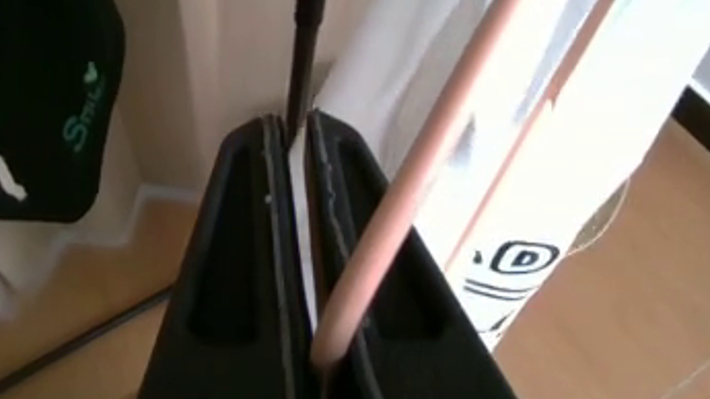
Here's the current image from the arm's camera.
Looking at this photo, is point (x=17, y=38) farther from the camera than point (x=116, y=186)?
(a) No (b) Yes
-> a
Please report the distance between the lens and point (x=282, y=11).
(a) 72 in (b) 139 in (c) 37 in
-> c
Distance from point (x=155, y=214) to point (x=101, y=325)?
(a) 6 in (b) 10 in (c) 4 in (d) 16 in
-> b
